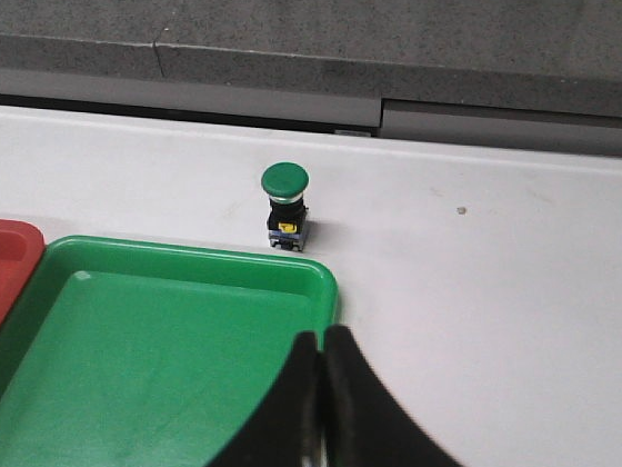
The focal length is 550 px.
Query: What is the depth value of the point at (605, 101)? [millimetres]
Result: About 494 mm.
Query: How far away does the point at (410, 23) sit from the point where this was shot? [millimetres]
Result: About 545 mm.
Query: Can you tell how far the point at (242, 19) is from the camera? [millimetres]
Result: About 558 mm.
Query: The point at (525, 42) — depth? [millimetres]
Result: About 518 mm.
Query: Give me the range from the camera to the point at (319, 101). [millimetres]
Result: About 569 mm.
Query: Give me the depth of the point at (94, 356). [millimetres]
Result: About 426 mm.
Query: From where this photo was taken, how far away is the point at (240, 38)? [millimetres]
Result: About 534 mm.
